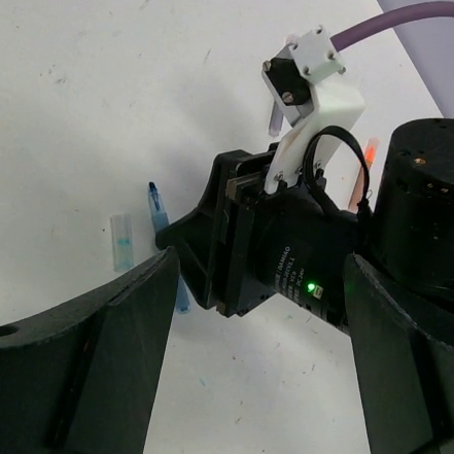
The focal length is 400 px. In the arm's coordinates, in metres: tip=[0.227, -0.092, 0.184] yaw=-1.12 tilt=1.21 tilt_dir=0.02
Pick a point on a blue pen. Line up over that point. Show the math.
Blue pen: at (158, 210)
Where the gripper would land: (72, 262)
Gap right in the picture ~ 0.059 m
Gap up in the picture ~ 0.041 m
Picture right, in the arm's axes = (cos(yaw), sin(yaw)) = (cos(-1.12), sin(-1.12)) = (0.436, -0.900)
Picture up, in the arm's axes = (-sin(yaw), cos(yaw)) = (0.900, 0.436)
Move = gap right * picture right + gap up * picture up = 0.059 * (0.436, -0.900) + 0.041 * (0.900, 0.436) = (0.063, -0.035) m
Target = tip + move = (0.227, -0.092) + (0.063, -0.035) = (0.290, -0.127) m
Length of the move = sqrt(0.063**2 + (-0.035)**2) = 0.072 m
Lined up to begin with (within 0.02 m)? 0.072 >= 0.02, so no
